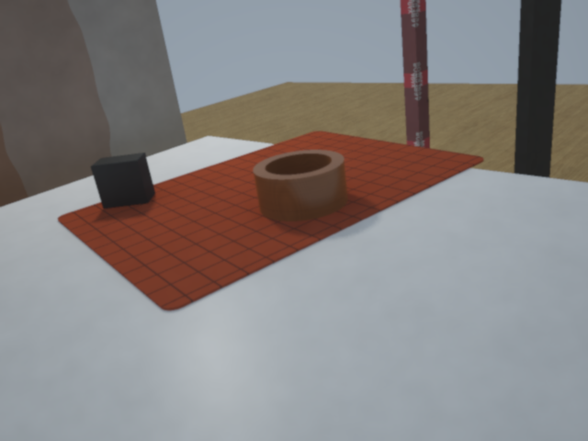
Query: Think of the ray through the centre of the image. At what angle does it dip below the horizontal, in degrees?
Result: Approx. 23°.
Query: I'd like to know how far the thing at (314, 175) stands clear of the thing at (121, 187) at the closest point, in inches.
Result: Approx. 6.3 inches.
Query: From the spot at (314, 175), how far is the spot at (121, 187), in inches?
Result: Approx. 10.7 inches.
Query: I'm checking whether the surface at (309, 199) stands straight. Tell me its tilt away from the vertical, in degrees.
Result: Approx. 0°.
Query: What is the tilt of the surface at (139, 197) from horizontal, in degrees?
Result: Approx. 90°.
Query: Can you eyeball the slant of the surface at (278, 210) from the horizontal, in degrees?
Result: Approx. 90°.
